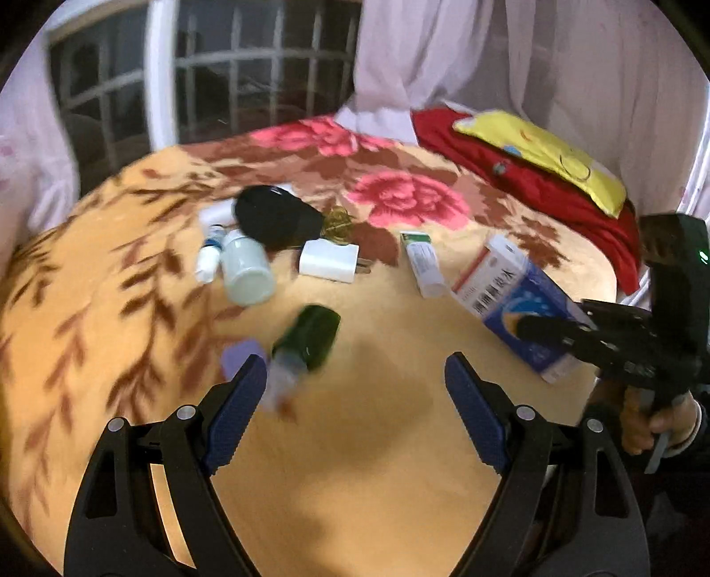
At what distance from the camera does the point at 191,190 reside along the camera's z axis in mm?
337

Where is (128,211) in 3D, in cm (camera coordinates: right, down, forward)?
(-33.6, -11.2, 28.3)

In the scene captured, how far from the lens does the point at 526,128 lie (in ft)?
1.502

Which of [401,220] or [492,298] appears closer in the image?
[492,298]

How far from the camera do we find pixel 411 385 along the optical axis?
161mm

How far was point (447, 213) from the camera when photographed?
0.381 m

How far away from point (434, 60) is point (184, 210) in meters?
0.690

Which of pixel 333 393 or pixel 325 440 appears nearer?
pixel 325 440

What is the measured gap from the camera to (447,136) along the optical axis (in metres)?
0.541

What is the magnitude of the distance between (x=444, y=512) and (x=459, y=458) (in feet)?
0.107

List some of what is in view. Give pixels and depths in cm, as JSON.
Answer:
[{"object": "green bottle", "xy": [310, 337], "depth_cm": 17.6}]

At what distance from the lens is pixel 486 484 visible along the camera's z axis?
10.9 centimetres

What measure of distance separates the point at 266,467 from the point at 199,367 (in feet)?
0.302

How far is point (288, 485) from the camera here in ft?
0.360

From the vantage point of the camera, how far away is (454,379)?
10.1cm

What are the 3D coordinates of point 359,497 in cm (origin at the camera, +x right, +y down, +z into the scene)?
(0.1, 10.3, 10.6)

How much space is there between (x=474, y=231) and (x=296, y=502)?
0.373 metres
